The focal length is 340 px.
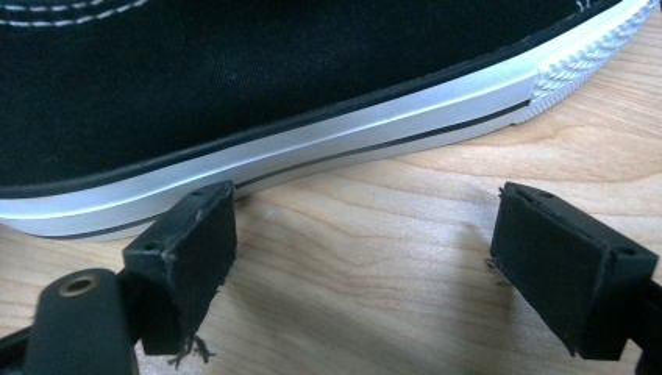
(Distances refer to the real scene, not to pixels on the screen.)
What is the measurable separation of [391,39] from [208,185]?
5.9 centimetres

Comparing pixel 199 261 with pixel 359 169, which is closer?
pixel 199 261

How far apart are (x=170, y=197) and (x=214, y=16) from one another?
0.145 ft

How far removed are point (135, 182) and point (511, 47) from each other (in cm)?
10.5

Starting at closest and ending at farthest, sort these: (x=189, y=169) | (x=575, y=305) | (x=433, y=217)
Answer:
(x=575, y=305) < (x=189, y=169) < (x=433, y=217)

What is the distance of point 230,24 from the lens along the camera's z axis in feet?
0.238

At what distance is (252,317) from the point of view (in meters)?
0.093

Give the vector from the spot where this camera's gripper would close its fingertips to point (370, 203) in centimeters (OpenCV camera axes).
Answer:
(0.4, -0.1, -0.4)

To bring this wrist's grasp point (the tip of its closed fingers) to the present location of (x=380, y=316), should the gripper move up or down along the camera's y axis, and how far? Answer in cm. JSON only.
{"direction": "down", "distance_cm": 2.9}

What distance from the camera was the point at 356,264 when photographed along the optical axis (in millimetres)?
99

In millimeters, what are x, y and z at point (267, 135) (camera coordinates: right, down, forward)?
(-16, -13, 85)

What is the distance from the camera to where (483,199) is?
0.355 ft

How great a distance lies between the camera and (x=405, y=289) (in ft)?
0.315

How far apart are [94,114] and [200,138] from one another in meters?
0.021

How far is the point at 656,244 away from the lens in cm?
10.0

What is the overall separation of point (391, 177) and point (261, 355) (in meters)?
0.065

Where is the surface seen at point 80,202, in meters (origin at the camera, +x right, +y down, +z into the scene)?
(-0.059, 0.004, 0.079)

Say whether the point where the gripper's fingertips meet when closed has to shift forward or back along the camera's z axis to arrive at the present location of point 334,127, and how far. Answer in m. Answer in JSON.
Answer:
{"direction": "back", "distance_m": 0.022}

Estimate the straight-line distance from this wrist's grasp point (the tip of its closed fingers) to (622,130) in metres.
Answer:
0.099

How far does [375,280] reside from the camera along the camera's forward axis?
97 millimetres

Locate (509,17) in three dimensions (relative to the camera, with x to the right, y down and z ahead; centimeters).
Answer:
(4.9, -4.6, 9.2)

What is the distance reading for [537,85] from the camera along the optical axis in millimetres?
101

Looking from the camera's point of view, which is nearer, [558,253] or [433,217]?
[558,253]

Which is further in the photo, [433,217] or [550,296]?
[433,217]

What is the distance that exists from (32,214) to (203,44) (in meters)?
0.057

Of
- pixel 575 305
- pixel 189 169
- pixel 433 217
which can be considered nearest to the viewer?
pixel 575 305

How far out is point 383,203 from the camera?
0.108 metres
